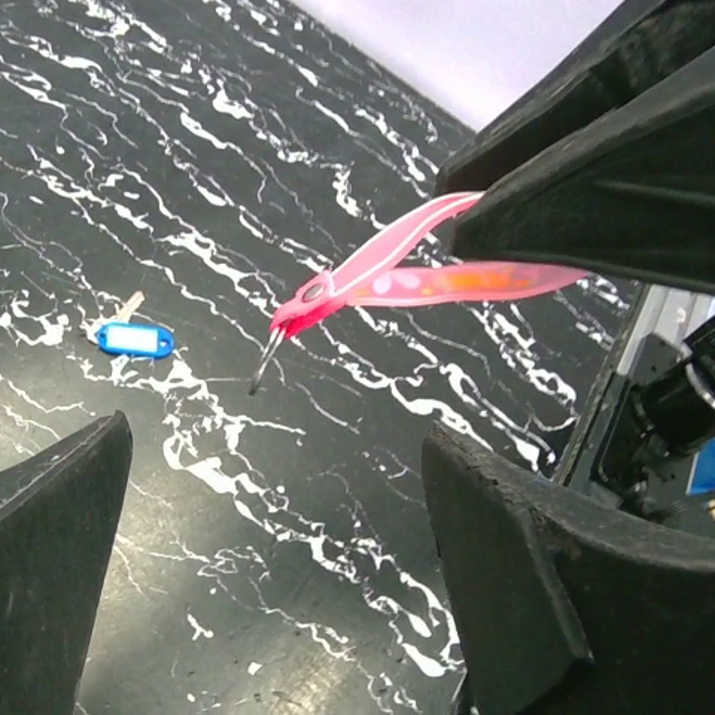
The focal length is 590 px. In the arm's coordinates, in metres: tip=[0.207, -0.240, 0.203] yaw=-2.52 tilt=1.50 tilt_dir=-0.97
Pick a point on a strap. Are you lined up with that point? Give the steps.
Strap: pixel (410, 280)
Spot straight below the gripper: (161, 606)
Gap right in the image ≈ 0.032 m
Gap up in the image ≈ 0.042 m
Image right, in the arm's axes = (cos(yaw), sin(yaw)) = (cos(-2.52), sin(-2.52)) = (-0.813, -0.582)
Image up, in the arm's axes = (-sin(yaw), cos(yaw)) = (0.582, -0.813)
Move = gap right × image right + gap up × image up = 0.032 × (-0.813, -0.582) + 0.042 × (0.582, -0.813) = (-0.002, -0.053) m
Target = tip + move = (0.207, -0.240) + (-0.002, -0.053) = (0.205, -0.293) m
Length of the move = √((-0.002)² + (-0.053)²) = 0.053 m
Lined up (within 0.02 m)? 0.053 ≥ 0.02, so no
